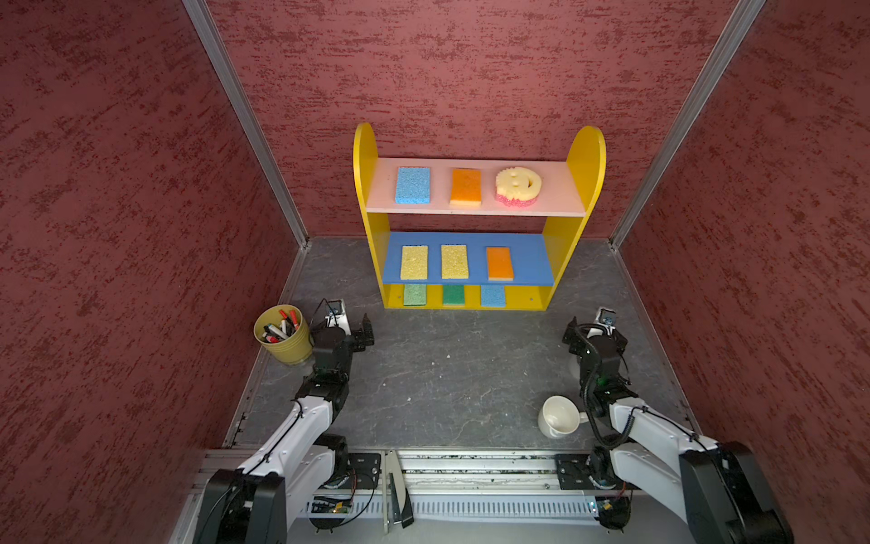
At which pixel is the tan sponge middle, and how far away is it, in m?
(500, 260), 0.970 m
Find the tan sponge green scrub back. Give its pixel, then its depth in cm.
(454, 294), 104.4 cm
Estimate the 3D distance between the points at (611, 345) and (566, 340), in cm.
17.5
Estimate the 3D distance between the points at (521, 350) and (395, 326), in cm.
38.2
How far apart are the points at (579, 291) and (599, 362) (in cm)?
47.9
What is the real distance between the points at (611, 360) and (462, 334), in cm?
43.9
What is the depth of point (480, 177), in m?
0.793
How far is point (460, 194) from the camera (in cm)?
73.8
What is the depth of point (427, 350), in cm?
95.2
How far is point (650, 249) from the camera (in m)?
1.088
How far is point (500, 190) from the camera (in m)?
0.723
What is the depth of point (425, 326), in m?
1.000
